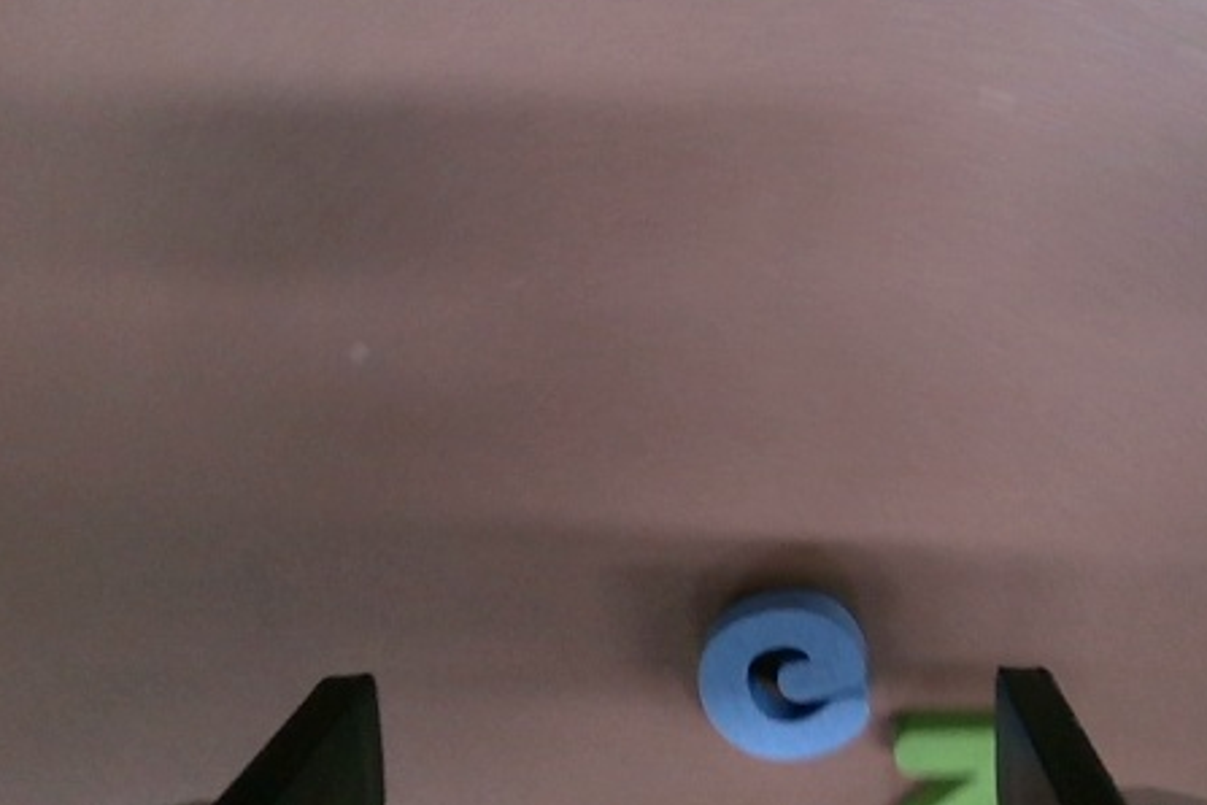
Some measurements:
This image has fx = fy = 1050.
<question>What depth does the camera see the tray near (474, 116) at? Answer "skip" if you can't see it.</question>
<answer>skip</answer>
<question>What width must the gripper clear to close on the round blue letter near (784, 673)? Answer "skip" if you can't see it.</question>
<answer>32 millimeters</answer>
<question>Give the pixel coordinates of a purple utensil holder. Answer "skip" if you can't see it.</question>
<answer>skip</answer>
